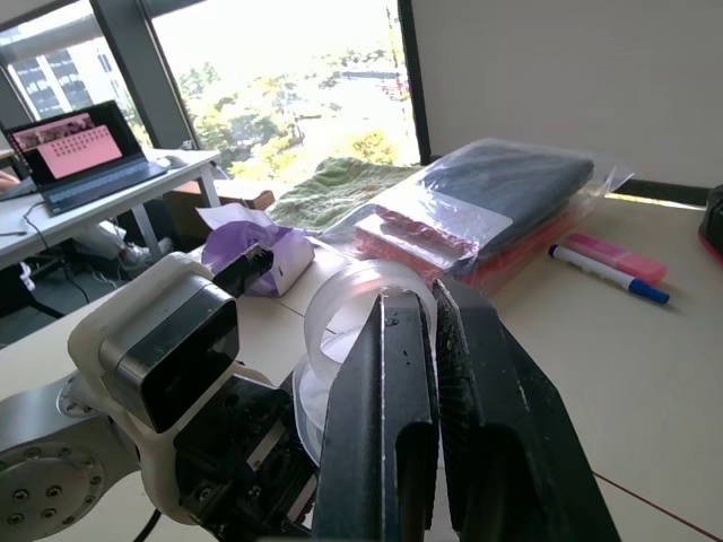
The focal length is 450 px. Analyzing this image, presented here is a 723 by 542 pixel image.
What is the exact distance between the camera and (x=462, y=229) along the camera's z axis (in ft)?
1.501

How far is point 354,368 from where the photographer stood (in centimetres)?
7.0

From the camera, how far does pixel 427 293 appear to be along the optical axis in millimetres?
95

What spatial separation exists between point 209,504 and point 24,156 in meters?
1.577

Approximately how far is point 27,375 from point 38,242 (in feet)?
2.477

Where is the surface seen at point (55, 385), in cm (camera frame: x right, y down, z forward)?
(-14.0, 5.4, 20.6)

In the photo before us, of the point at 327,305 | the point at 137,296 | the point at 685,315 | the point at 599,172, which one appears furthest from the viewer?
the point at 599,172

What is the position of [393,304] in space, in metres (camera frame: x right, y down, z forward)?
(0.007, 0.006, 0.082)

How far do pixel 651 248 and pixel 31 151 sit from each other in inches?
63.47

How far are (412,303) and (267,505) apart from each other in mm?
125

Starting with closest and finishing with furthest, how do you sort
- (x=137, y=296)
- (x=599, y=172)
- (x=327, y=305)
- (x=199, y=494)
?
(x=327, y=305) < (x=137, y=296) < (x=199, y=494) < (x=599, y=172)

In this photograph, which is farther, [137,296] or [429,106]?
[429,106]

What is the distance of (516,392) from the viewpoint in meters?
0.063

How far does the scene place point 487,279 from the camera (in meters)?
0.449

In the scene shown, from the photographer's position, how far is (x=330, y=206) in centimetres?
72.9

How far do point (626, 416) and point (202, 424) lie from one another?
0.940 ft

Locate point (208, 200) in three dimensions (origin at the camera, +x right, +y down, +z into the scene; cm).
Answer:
(-50.2, -23.8, 152.6)

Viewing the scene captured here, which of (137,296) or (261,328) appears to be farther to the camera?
(261,328)

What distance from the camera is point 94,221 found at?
1211 mm

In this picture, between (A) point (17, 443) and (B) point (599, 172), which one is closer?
(A) point (17, 443)

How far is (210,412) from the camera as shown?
6.72 inches

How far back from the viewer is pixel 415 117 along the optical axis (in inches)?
40.97

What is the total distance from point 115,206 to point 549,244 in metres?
1.166
